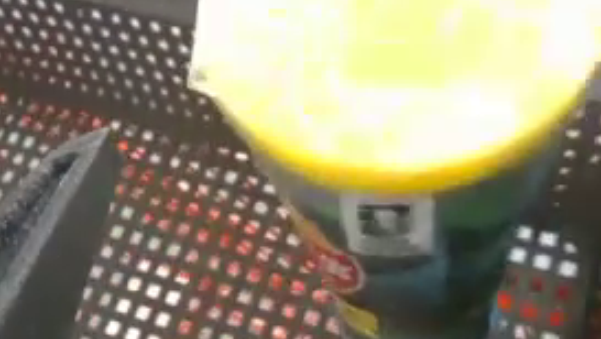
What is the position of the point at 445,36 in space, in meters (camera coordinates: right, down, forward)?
(0.023, -0.020, 0.111)

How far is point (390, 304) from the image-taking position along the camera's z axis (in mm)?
154

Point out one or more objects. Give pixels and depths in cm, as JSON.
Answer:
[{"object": "can", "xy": [408, 216], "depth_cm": 11.5}]

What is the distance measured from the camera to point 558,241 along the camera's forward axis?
312 millimetres

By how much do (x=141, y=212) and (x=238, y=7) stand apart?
0.26m

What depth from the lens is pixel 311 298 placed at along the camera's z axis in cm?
32.9

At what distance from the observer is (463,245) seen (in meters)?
0.13

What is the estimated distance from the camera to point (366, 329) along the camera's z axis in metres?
0.18

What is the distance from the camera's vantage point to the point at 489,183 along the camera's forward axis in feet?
0.36

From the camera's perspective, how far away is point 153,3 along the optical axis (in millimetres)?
331

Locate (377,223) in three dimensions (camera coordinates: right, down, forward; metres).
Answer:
(0.013, 0.009, 0.117)

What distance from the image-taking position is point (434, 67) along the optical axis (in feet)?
0.36
